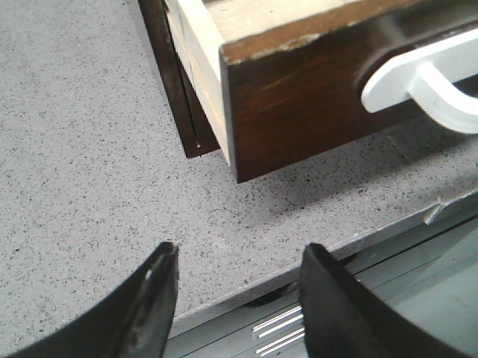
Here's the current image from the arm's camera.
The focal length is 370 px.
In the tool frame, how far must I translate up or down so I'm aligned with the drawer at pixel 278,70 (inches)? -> It's 2.3 inches up in the gripper's frame.
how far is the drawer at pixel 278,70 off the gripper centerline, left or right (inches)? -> Best guess: 0.5 inches right.
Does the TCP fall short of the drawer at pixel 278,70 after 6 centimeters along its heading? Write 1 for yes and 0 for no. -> 0
